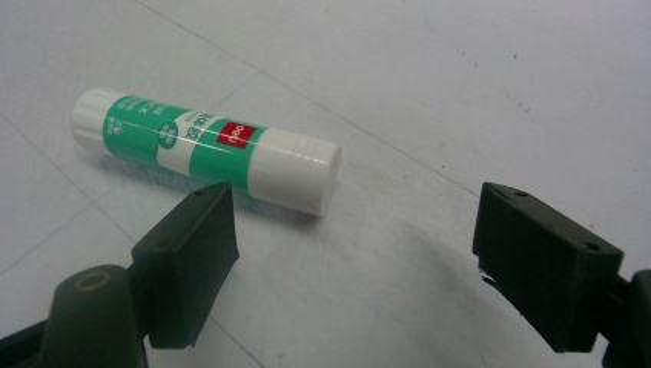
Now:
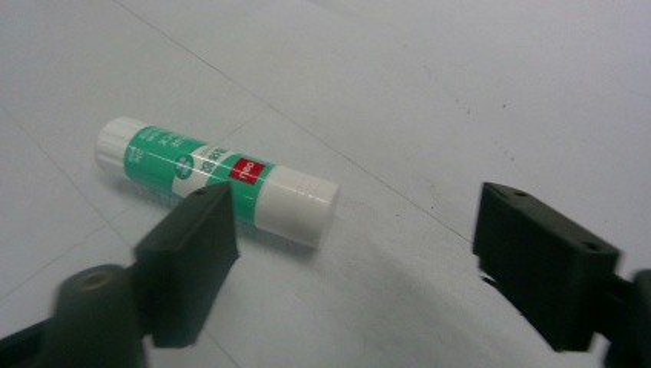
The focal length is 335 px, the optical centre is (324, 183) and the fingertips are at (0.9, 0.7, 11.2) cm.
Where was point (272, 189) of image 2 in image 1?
[265, 152]
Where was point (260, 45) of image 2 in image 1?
[247, 9]
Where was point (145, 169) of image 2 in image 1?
[126, 141]
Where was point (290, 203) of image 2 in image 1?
[285, 167]
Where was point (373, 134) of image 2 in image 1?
[374, 93]
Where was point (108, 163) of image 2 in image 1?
[87, 138]
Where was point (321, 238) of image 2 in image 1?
[323, 205]
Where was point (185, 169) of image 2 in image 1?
[168, 138]
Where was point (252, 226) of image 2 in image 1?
[247, 196]
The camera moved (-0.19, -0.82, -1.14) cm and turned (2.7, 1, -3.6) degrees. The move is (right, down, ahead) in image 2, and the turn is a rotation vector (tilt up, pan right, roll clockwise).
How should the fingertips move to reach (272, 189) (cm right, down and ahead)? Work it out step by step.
In image 1: (265, 152)
Lens distortion: small
With the camera's turn undone = (265, 152) rotated by (-2.7, -1, 3.6) degrees = (261, 164)
Disparity in y = 164 - 189 = -25 px
Pixels from centre = 164 - 183 = -19 px
Depth = (focal length * move down - pixels from centre * move ahead) / disparity = (335 * (-0.82) - (-19) * (-1.14)) / (-25) = (-274.7 - 21.66) / (-25) = -296.36 / (-25) = 11.9 cm
Right of the camera = (x - centre x) * depth / focal length = (272 - 324) * 11.9 / 335 = -1.8 cm
Down from the camera = (y - centre y) * depth / focal length = (189 - 183) * 11.9 / 335 = 0.2 cm
Offset = (right, down, depth) - fingertips = (-1.8, 0.2, 11.9) - (0.9, 0.7, 11.2) = (-2.7, -0.5, 0.7) cm
If I closed now, would that point be between the fingertips? maybe
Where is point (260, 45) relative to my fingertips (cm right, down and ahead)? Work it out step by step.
In image 1: (247, 9)
Lens distortion: small
With the camera's turn undone = (247, 9) rotated by (-2.7, -1, 3.6) degrees = (253, 23)
Disparity in y = 23 - 45 = -22 px
Pixels from centre = 23 - 183 = -160 px
Depth = (focal length * move down - pixels from centre * move ahead) / disparity = (335 * (-0.82) - (-160) * (-1.14)) / (-22) = (-274.7 - 182.4) / (-22) = -457.1 / (-22) = 20.8 cm
Right of the camera = (x - centre x) * depth / focal length = (260 - 324) * 20.8 / 335 = -4.0 cm
Down from the camera = (y - centre y) * depth / focal length = (45 - 183) * 20.8 / 335 = -8.6 cm
Offset = (right, down, depth) - fingertips = (-4.0, -8.6, 20.8) - (0.9, 0.7, 11.2) = (-4.9, -9.3, 9.6) cm
If I closed now, would that point be between the fingertips? no
